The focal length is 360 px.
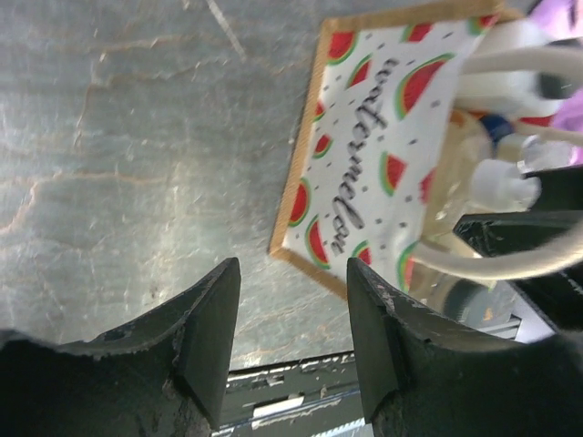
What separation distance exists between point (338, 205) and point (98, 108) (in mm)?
183

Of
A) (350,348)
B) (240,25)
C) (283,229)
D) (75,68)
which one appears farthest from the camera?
(350,348)

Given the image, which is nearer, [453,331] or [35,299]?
[453,331]

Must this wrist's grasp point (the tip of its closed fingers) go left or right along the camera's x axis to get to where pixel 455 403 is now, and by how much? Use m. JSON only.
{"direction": "right", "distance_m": 0.027}

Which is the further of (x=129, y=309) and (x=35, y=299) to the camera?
(x=129, y=309)

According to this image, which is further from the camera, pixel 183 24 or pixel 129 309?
pixel 129 309

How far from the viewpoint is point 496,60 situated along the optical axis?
178 mm

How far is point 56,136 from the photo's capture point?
228 millimetres

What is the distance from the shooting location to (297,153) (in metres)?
0.33

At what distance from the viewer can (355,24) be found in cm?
29.5

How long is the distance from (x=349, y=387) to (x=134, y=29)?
18.48 inches

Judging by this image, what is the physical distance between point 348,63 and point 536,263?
0.734ft

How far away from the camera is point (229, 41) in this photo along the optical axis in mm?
273

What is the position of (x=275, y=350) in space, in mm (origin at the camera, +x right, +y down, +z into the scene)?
(-24, 145, 388)

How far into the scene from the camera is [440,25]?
0.23 meters

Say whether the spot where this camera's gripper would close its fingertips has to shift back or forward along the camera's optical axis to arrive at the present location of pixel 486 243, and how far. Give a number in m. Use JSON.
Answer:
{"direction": "forward", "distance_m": 0.047}

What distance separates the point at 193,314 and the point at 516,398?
2.70 inches

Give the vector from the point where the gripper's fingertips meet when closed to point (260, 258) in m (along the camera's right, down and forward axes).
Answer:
(-0.034, 0.019, 0.196)

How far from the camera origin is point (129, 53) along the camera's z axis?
0.24m

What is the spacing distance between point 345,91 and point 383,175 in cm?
9.6

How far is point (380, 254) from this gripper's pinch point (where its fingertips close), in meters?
0.11

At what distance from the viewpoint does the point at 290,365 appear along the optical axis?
1.338 ft

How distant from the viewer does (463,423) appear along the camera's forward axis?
0.175 feet

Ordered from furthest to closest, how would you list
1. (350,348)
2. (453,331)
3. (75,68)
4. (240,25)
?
(350,348) → (240,25) → (75,68) → (453,331)

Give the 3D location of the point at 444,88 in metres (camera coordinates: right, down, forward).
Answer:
(0.087, -0.077, 0.209)

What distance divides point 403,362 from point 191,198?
0.815 feet

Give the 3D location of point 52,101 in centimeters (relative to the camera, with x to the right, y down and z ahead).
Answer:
(-15.5, -7.4, 22.2)
